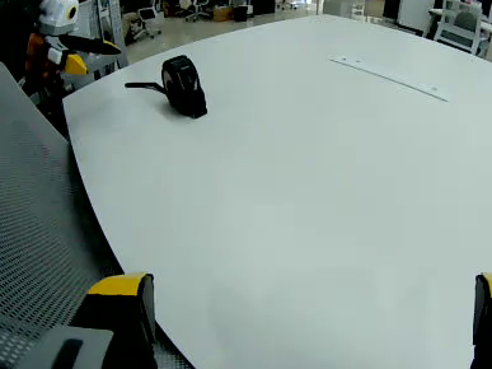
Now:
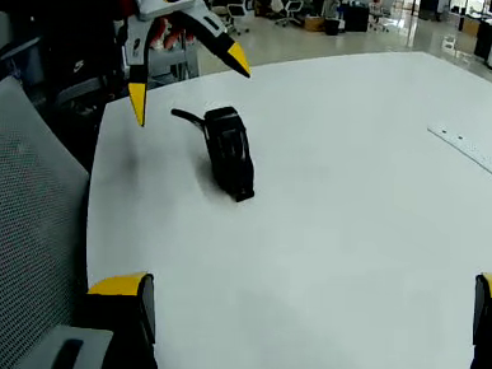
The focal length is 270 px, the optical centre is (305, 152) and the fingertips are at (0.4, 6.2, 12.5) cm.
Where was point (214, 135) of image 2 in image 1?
[173, 73]
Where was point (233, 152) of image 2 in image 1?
[190, 80]
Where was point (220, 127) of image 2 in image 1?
[178, 66]
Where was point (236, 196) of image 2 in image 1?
[193, 115]
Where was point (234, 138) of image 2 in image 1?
[190, 70]
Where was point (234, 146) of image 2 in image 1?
[190, 77]
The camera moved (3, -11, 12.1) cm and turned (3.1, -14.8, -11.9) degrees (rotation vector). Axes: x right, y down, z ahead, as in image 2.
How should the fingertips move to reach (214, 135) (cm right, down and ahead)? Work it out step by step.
Same point in image 1: (173, 73)
Lens distortion: too large to triangulate
Estimated depth ≈ 30.6 cm
Right of the camera ≈ -10.7 cm
Down from the camera ≈ -2.0 cm
From the fingertips = (right, down, depth) - fingertips = (-10.7, -2.0, 30.6) - (0.4, 6.2, 12.5) = (-11.1, -8.2, 18.1) cm
Between the fingers? no
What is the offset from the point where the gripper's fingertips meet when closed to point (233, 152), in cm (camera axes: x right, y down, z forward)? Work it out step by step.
Same point in image 1: (190, 80)
Lens distortion: too large to triangulate
Estimated depth ≈ 30.6 cm
Right of the camera ≈ -8.3 cm
Down from the camera ≈ -0.1 cm
From the fingertips = (right, down, depth) - fingertips = (-8.3, -0.1, 30.6) - (0.4, 6.2, 12.5) = (-8.7, -6.3, 18.1) cm
Between the fingers? no
